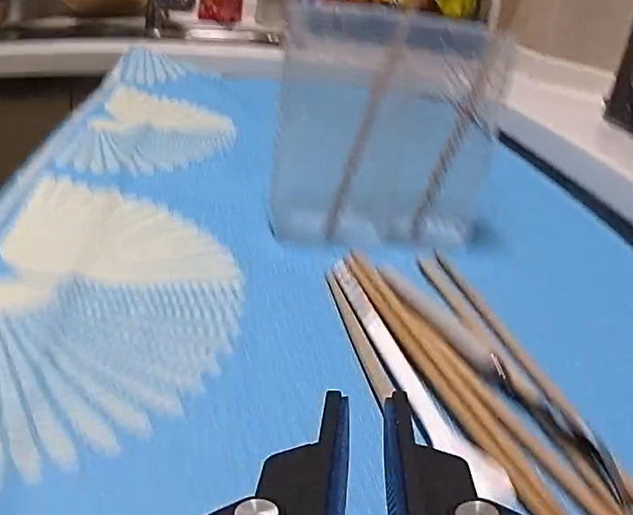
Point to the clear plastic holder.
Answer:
(382, 136)

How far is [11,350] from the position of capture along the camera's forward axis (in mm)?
221

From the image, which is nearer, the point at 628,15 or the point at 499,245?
the point at 499,245

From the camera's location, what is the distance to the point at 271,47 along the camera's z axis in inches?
32.09

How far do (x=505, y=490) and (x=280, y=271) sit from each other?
0.188 metres

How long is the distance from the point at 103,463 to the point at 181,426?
0.037 m

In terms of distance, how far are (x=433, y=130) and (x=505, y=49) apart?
2.85 inches

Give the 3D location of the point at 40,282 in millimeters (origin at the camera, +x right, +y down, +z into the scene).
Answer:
(-150, 13, 270)

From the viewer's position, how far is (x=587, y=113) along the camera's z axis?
0.753m

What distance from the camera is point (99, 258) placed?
305 mm

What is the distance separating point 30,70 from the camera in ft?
2.310

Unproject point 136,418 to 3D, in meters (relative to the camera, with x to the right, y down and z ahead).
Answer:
(-0.074, 0.064, 0.208)

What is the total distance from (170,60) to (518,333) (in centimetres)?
60.8

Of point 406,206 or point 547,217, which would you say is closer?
point 406,206

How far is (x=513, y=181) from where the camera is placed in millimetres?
533

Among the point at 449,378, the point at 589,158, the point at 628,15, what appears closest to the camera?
the point at 449,378

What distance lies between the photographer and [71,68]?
716mm

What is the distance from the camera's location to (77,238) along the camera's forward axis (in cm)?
31.6
